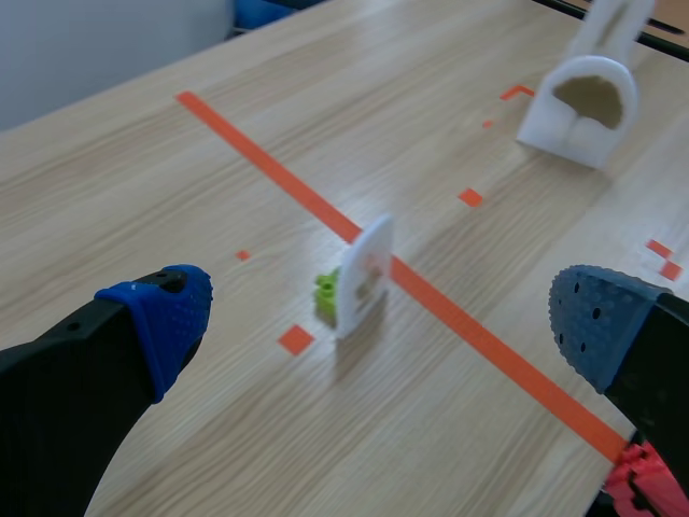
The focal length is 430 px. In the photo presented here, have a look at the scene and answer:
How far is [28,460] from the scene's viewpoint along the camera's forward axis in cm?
6.1

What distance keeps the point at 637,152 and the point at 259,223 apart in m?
0.404

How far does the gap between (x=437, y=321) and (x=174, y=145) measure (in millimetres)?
314

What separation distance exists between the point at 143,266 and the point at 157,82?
268 millimetres

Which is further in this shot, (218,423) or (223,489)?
(218,423)

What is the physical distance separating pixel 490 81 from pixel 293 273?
36.3 cm

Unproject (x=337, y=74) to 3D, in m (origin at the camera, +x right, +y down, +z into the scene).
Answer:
(-0.013, -0.233, 0.511)

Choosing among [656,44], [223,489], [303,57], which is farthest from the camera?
[656,44]

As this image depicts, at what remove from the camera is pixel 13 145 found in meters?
0.420

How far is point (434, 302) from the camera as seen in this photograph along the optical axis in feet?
1.095

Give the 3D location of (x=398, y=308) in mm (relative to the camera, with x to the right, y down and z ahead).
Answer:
(39, 32, 329)

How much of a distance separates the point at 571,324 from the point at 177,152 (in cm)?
41.3

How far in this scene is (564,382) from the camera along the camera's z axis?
29.9cm

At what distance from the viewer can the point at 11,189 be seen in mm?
388

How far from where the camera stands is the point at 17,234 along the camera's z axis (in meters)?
0.358

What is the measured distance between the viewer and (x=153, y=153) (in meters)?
0.422

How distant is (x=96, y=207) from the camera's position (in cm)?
37.9

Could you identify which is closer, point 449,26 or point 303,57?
point 303,57

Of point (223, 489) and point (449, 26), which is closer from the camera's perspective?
point (223, 489)

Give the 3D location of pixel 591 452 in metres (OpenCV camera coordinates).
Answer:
(0.158, 0.121, 0.272)

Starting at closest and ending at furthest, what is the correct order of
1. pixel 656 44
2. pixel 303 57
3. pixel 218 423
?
1. pixel 218 423
2. pixel 303 57
3. pixel 656 44

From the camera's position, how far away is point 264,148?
43.2 centimetres

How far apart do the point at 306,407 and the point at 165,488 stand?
9.6 cm
